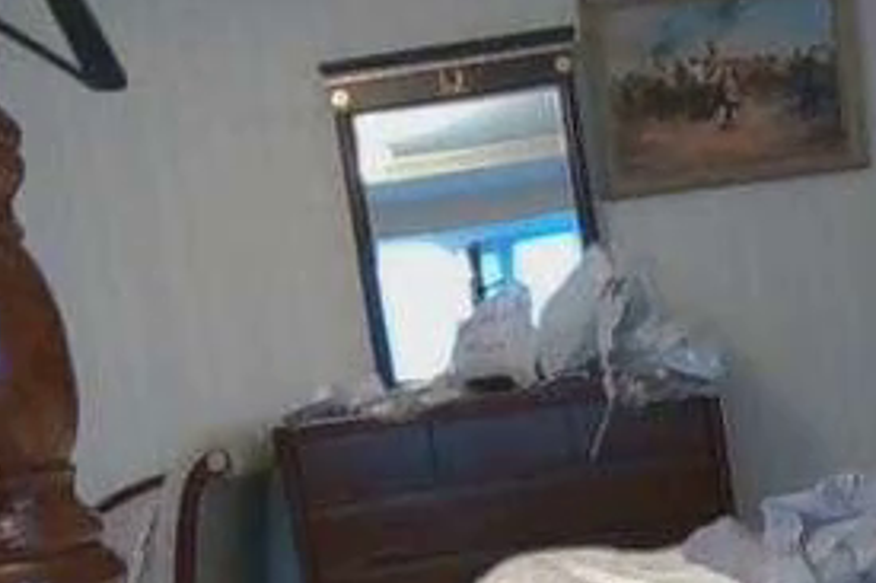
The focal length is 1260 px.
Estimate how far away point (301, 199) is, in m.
3.72
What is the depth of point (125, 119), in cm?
368.7
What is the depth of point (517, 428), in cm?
328.0
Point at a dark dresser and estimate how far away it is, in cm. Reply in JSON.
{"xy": [412, 504], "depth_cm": 328.1}
